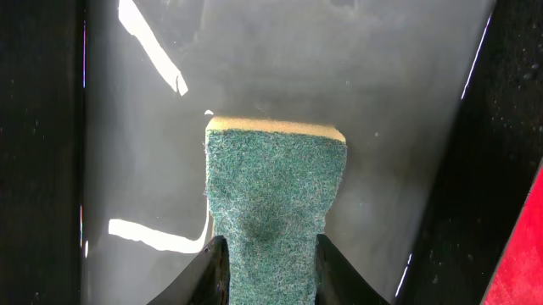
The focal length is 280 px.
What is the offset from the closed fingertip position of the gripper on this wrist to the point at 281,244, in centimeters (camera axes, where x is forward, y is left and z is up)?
(1.5, -0.5, -0.3)

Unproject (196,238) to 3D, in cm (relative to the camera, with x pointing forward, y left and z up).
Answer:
(14.2, 3.9, -4.4)

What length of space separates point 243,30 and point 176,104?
0.146ft

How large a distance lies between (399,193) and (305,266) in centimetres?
6.1

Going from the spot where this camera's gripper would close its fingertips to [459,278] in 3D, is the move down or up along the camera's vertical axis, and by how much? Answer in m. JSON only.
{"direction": "down", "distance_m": 0.020}

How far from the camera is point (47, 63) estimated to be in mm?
103

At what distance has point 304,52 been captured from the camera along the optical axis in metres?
0.121

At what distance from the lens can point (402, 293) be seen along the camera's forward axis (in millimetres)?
148

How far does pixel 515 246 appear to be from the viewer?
0.472 feet

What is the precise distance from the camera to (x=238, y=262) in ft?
0.368

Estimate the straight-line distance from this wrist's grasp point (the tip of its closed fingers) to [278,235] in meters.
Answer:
0.015

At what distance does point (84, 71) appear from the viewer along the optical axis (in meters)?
0.121

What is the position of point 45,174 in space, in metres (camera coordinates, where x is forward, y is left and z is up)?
(0.111, 0.092, -0.009)

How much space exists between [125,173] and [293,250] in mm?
87

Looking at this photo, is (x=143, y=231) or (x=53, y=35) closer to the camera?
(x=53, y=35)

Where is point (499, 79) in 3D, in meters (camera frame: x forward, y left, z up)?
(0.112, -0.093, 0.030)

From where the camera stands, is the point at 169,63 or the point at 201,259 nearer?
the point at 201,259

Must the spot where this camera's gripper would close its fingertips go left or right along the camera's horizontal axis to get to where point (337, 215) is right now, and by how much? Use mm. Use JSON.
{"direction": "right", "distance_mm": 34}

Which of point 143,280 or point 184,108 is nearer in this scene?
point 184,108

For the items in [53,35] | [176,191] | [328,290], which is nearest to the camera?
[328,290]

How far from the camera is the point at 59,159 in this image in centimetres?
11.7

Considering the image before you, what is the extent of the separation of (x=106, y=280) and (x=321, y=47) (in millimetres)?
162

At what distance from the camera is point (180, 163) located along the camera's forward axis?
13.2cm

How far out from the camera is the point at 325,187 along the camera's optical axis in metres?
0.106

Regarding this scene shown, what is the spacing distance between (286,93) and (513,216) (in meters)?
0.100

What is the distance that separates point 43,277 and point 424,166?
0.600ft

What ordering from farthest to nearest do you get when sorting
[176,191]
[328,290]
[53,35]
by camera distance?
[176,191], [53,35], [328,290]
